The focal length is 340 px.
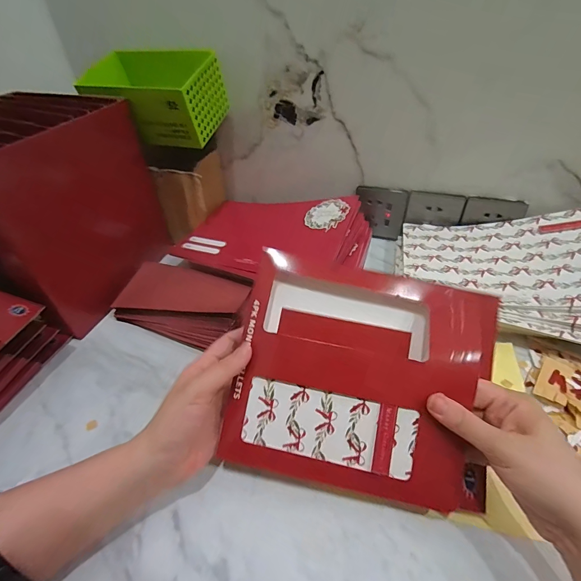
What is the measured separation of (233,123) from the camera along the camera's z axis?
57.1 centimetres

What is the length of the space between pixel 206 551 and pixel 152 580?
0.145ft

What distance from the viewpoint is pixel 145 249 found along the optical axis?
1.932ft

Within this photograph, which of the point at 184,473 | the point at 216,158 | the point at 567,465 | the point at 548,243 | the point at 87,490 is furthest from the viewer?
the point at 216,158

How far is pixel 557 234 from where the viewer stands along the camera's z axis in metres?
0.479

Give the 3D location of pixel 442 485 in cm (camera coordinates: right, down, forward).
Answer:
(12.5, 16.0, 28.1)

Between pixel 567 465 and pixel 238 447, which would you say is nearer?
pixel 567 465

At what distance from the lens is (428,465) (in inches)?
11.11

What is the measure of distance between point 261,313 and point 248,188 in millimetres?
376

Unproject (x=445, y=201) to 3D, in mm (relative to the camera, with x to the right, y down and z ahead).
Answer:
(248, -142, 548)

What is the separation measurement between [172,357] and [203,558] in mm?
212

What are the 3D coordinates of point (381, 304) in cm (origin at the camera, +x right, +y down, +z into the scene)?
(9.1, 1.4, 34.6)

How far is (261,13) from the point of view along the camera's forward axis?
45.7cm

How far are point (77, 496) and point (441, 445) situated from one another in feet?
0.944

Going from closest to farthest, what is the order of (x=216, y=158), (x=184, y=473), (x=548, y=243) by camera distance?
(x=184, y=473) → (x=548, y=243) → (x=216, y=158)

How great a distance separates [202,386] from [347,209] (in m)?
0.351

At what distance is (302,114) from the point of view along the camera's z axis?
53.1cm

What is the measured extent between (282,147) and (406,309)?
374 mm

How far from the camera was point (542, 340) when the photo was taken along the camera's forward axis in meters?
0.436

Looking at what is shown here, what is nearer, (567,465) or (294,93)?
(567,465)

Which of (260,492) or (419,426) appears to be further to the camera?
(260,492)

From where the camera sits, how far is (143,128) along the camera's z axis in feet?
1.630

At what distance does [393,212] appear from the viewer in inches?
22.98
